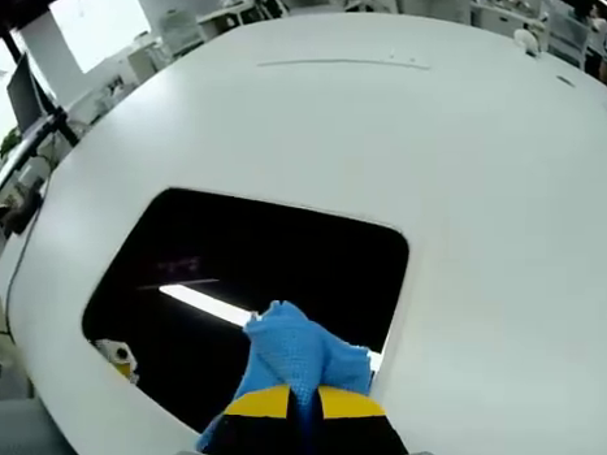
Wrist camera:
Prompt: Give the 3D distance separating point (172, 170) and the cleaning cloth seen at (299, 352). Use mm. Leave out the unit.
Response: 244

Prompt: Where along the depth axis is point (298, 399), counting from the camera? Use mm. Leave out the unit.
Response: 90

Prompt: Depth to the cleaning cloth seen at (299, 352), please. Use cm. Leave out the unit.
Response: 10.5

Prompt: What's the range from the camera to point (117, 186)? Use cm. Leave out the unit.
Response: 28.5

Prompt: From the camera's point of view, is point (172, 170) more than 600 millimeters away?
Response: no

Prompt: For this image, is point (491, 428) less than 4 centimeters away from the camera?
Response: no

